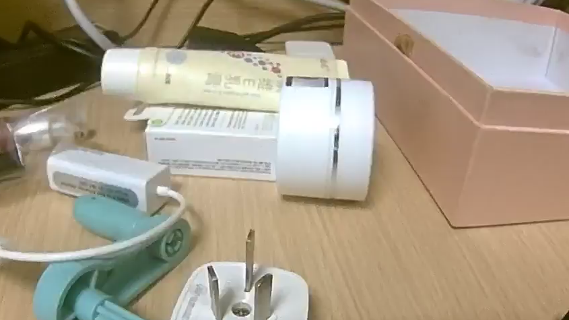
Drag the clip seen at [106, 282] horizontally toward the nearest side edge of the frame. Which of its sides is at the front, left or right?
left
Seen from behind a backlit sign showing this photo, does the clip seen at [106, 282] appear to the right or left of the jar seen at [328, 141]?
right
